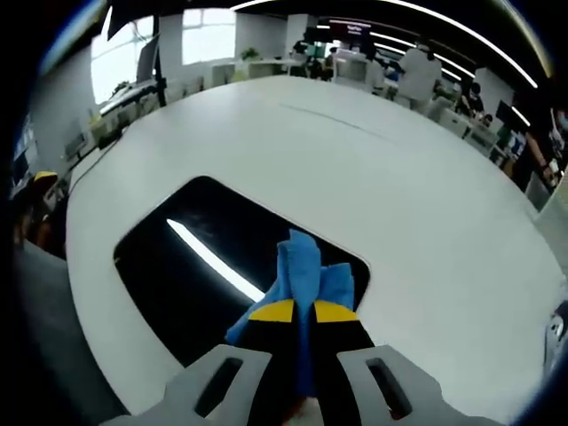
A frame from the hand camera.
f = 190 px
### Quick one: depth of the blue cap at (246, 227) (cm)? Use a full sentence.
This image doesn't seem to have a blue cap in it.

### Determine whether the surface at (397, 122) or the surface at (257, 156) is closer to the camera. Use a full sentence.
Between the surface at (257, 156) and the surface at (397, 122), the nearer to the camera turns out to be the surface at (257, 156).

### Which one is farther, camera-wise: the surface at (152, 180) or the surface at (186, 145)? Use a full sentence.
Of the surface at (152, 180) and the surface at (186, 145), the one with the larger depth is the surface at (186, 145).

